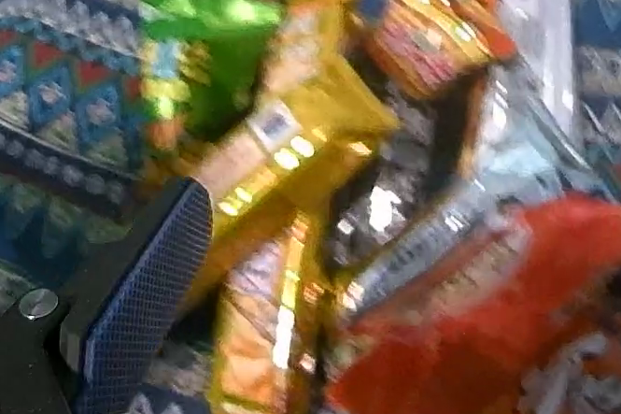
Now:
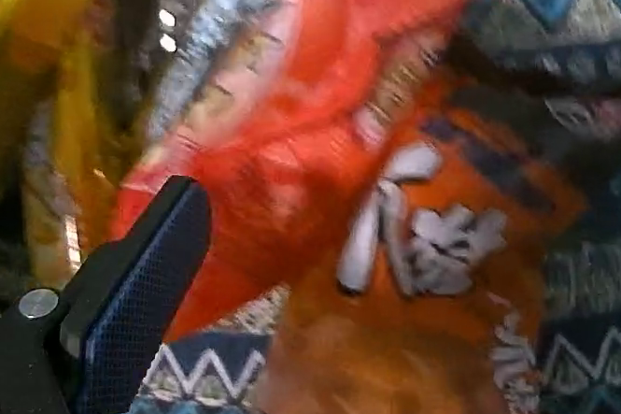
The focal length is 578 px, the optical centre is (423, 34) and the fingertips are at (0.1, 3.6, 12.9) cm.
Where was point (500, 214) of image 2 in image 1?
out of view
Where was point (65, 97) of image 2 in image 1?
[297, 247]
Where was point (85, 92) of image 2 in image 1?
[312, 245]
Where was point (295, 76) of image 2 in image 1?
[520, 279]
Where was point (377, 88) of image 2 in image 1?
[572, 295]
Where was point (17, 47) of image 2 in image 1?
[277, 205]
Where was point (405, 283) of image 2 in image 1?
out of view
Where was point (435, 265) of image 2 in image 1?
[582, 411]
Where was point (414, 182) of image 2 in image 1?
[588, 357]
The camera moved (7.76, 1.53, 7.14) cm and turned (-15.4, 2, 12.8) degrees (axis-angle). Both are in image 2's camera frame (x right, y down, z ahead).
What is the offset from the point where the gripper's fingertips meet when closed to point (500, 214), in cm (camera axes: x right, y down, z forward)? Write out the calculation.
Same point in image 1: out of view, so can't triangulate
Estimated depth ≈ 14.4 cm
Right of the camera ≈ 2.0 cm
Down from the camera ≈ 4.7 cm
Offset = (right, down, depth) − fingertips = (2.0, 4.7, 14.4) − (0.1, 3.6, 12.9) = (1.9, 1.1, 1.5) cm
Would the fingertips close on that exact spot? maybe
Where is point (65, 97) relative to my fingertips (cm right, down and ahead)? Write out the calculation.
Same point in image 1: (297, 247)
Lens distortion: too large to triangulate
Estimated depth ≈ 17.2 cm
Right of the camera ≈ -12.4 cm
Down from the camera ≈ 2.2 cm
Offset = (right, down, depth) − fingertips = (-12.4, 2.2, 17.2) − (0.1, 3.6, 12.9) = (-12.5, -1.4, 4.3) cm
Would the fingertips close on that exact spot? no
